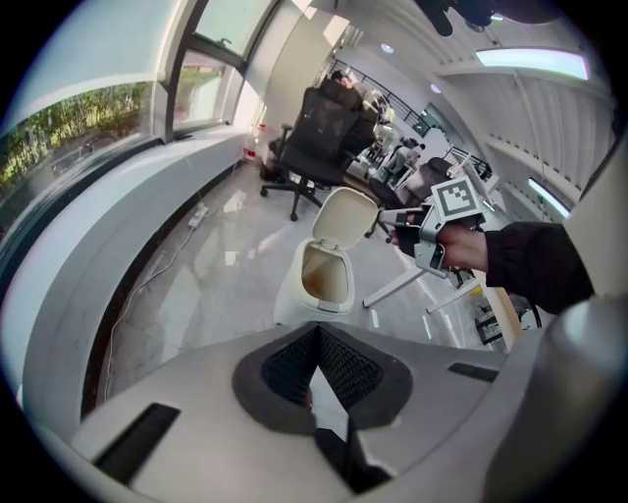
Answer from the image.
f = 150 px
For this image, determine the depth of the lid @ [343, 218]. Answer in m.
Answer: It's 0.50m away.
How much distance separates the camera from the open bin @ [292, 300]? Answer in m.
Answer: 0.42m.
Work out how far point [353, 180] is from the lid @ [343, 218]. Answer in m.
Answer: Just about 2.32m.
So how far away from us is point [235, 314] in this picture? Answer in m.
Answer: That's 0.60m.
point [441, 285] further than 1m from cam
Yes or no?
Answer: yes
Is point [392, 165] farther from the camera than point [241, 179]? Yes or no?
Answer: yes
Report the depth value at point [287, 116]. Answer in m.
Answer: Approximately 1.11m.
